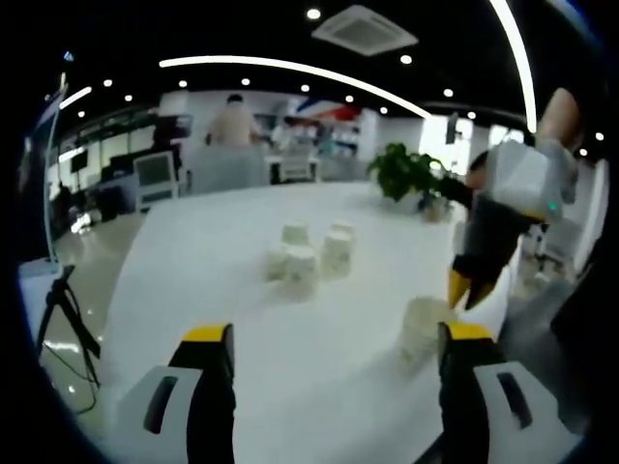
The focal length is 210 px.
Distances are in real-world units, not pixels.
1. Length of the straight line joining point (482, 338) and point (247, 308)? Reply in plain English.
The straight-line distance between point (482, 338) and point (247, 308) is 1.1 ft.
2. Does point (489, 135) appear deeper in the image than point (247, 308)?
Yep
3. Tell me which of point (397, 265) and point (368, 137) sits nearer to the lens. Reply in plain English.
Of point (368, 137) and point (397, 265), the one nearer the lens is point (397, 265).
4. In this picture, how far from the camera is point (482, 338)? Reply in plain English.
Point (482, 338) is at a depth of 0.2 ft.
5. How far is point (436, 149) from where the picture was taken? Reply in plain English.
Relative to the camera, point (436, 149) sits at a depth of 16.2 ft.
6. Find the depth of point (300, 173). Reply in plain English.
Seen from the camera, point (300, 173) lies at a depth of 9.6 ft.
